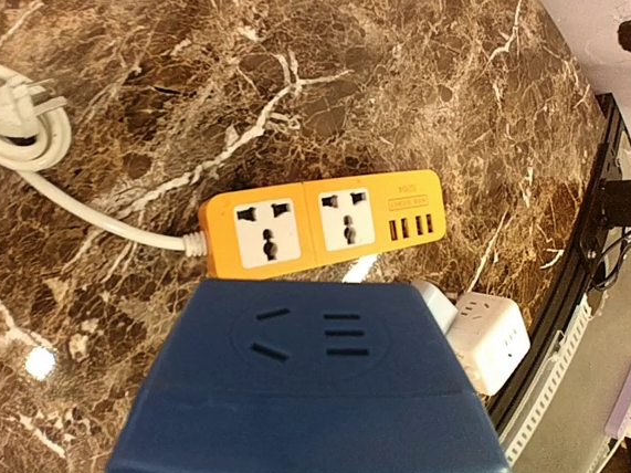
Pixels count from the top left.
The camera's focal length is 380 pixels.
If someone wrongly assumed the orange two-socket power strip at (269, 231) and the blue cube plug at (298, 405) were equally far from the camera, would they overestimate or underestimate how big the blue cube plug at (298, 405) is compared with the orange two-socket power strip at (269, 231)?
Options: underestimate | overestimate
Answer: overestimate
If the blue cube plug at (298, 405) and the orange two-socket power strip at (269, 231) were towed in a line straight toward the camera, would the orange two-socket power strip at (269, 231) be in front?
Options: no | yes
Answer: no
